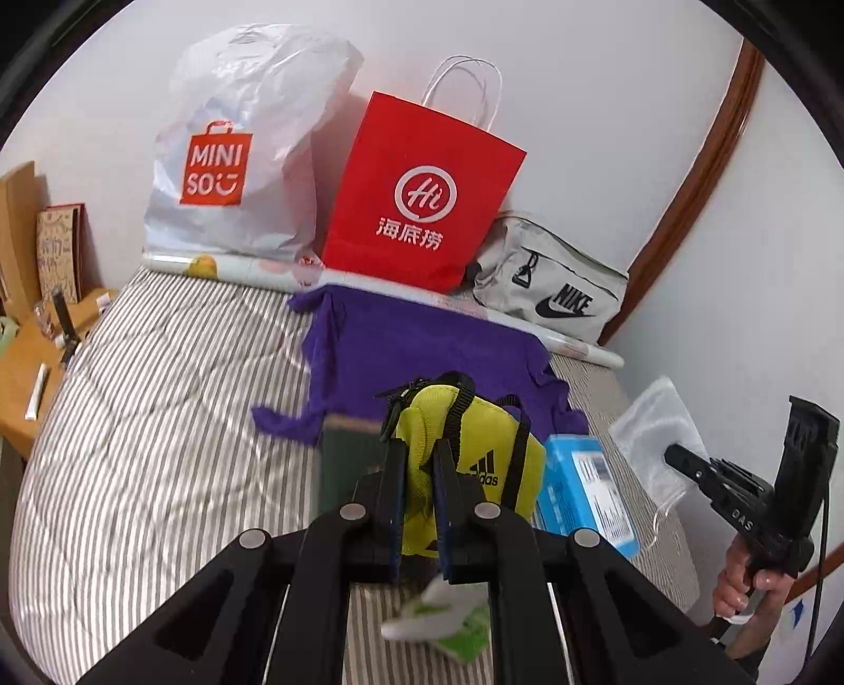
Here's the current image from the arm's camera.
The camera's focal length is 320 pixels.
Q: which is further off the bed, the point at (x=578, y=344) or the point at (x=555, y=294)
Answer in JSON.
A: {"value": "point at (x=555, y=294)"}
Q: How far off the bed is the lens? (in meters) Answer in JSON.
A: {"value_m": 0.264}
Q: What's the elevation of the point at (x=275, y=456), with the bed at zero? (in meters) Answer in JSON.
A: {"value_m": 0.000}
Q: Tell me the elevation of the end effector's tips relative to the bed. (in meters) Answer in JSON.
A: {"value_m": 0.156}
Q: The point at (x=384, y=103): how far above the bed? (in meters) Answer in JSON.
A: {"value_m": 0.262}
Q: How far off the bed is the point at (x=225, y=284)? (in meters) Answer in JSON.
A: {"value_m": 0.000}
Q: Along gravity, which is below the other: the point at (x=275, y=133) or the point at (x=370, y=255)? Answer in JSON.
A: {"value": "point at (x=370, y=255)"}
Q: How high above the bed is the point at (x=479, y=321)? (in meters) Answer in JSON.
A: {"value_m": 0.037}
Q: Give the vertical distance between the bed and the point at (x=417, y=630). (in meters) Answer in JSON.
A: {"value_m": 0.020}
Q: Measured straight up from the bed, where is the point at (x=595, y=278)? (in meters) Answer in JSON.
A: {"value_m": 0.147}
